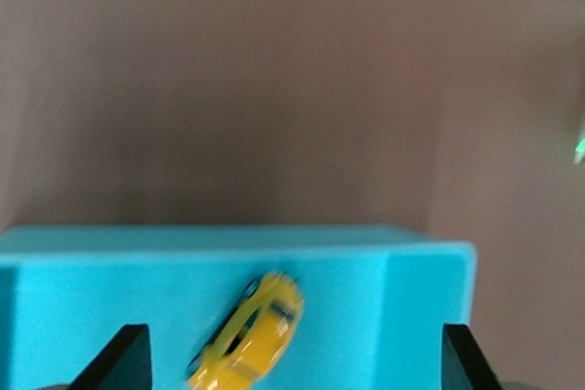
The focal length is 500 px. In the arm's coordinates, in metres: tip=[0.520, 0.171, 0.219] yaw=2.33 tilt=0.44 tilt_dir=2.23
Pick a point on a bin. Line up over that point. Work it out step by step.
Bin: pixel (45, 308)
Spot straight below the gripper: (184, 196)
Offset right in the picture ≈ -0.096 m
Offset up in the picture ≈ -0.065 m
Picture right, in the arm's axes = (cos(yaw), sin(yaw)) = (cos(2.33), sin(2.33)) = (-0.688, 0.725)
Picture up, in the arm's axes = (-sin(yaw), cos(yaw)) = (-0.725, -0.688)
Move = offset right × picture right + offset up × picture up = -0.096 × (-0.688, 0.725) + (-0.065) × (-0.725, -0.688) = (0.113, -0.025) m
New position = tip + move = (0.520, 0.171) + (0.113, -0.025) = (0.633, 0.146) m
Distance to move = √(0.113² + (-0.025)²) = 0.116 m
Already lined up (within 0.02 m)? 0.116 ≥ 0.02, so no
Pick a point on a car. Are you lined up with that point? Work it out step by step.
Car: pixel (248, 339)
Spot straight below the gripper: (184, 196)
Offset right in the picture ≈ 0.030 m
Offset up in the picture ≈ -0.095 m
Picture right, in the arm's axes = (cos(yaw), sin(yaw)) = (cos(2.33), sin(2.33)) = (-0.688, 0.725)
Picture up, in the arm's axes = (-sin(yaw), cos(yaw)) = (-0.725, -0.688)
Move = offset right × picture right + offset up × picture up = 0.030 × (-0.688, 0.725) + (-0.095) × (-0.725, -0.688) = (0.048, 0.087) m
New position = tip + move = (0.520, 0.171) + (0.048, 0.087) = (0.568, 0.258) m
Distance to move = √(0.048² + 0.087²) = 0.099 m
Lined up (within 0.02 m)? 0.099 ≥ 0.02, so no
